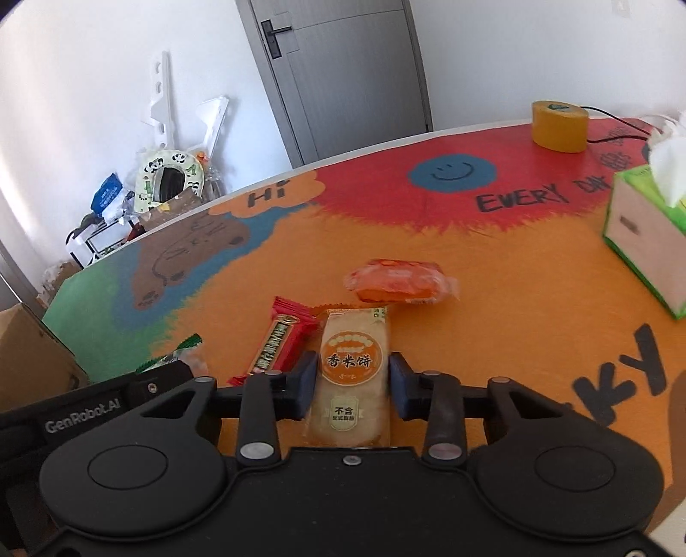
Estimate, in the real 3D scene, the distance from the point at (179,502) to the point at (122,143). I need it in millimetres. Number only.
2044
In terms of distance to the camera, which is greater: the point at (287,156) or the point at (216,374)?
point at (287,156)
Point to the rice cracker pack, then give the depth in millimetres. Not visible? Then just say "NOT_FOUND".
(354,377), 124 millimeters
